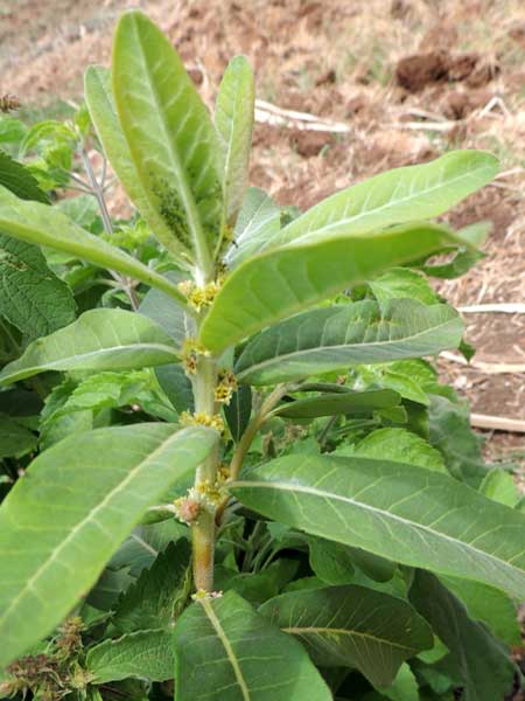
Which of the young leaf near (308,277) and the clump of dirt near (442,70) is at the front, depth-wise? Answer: the young leaf
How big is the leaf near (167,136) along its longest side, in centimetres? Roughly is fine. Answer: 9 centimetres
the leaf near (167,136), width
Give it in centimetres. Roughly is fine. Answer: 3 centimetres
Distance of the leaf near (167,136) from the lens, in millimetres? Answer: 406 millimetres
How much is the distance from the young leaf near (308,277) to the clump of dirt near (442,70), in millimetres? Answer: 1741 millimetres
